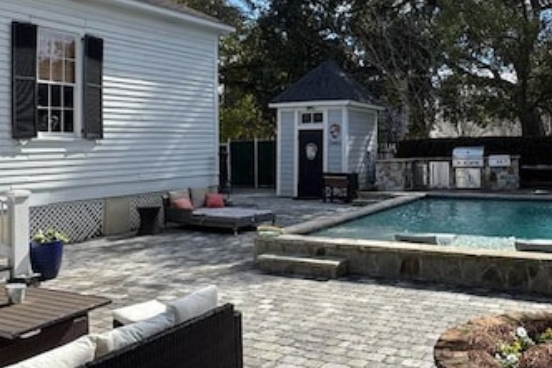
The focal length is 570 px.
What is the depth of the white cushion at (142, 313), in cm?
323.6
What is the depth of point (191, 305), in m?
3.379
